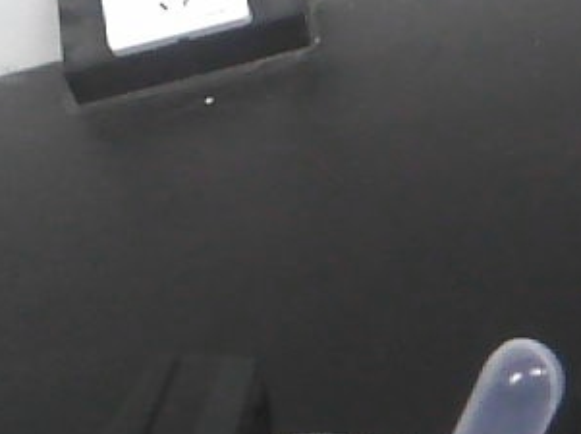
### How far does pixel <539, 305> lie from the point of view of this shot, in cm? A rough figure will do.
33

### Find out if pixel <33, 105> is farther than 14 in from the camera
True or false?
true

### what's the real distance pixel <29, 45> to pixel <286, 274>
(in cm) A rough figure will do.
35

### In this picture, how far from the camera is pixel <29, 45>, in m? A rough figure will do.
0.67

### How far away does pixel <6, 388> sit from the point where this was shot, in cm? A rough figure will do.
38

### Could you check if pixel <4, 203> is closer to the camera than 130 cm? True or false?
true

